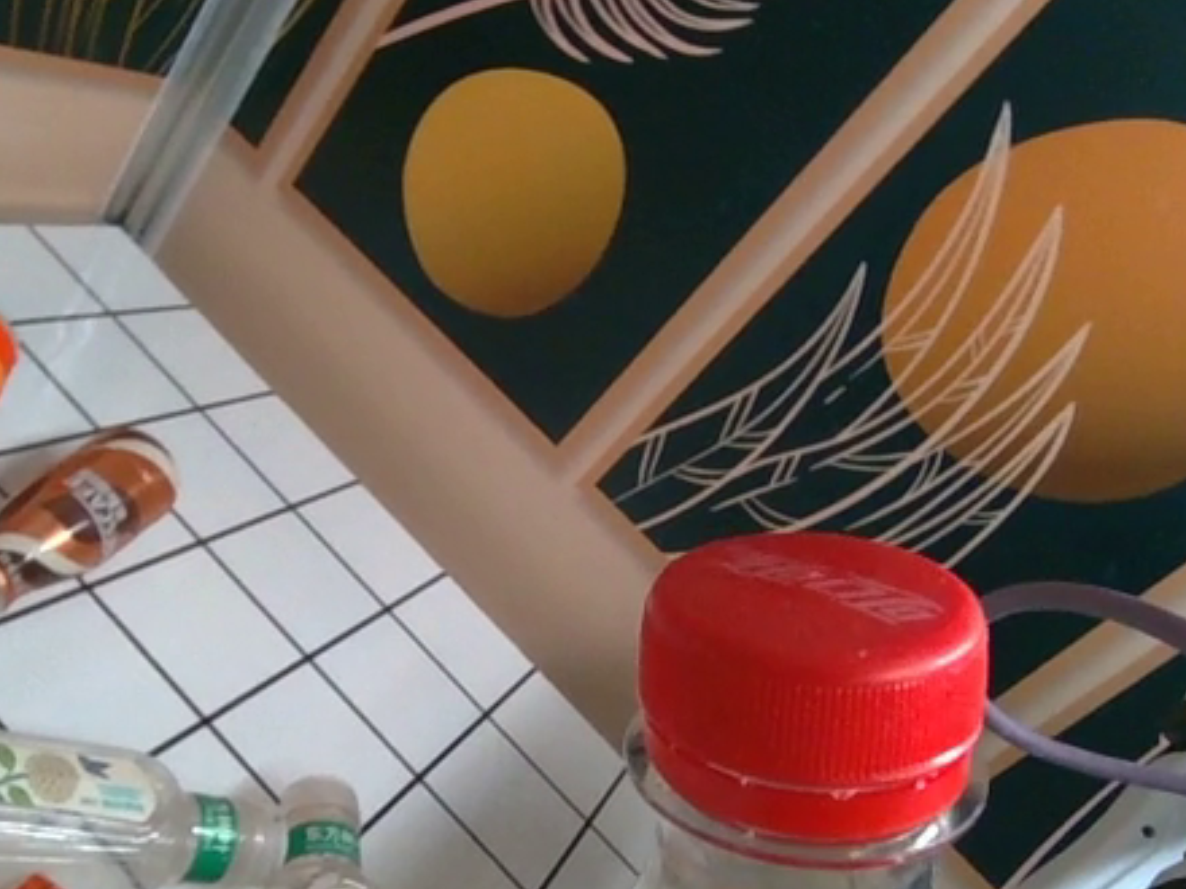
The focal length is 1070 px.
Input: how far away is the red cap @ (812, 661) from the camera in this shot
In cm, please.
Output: 8.6 centimetres from the camera.
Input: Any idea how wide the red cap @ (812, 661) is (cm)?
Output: About 2.9 centimetres.
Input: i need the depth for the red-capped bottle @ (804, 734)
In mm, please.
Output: It's roughly 87 millimetres from the lens.
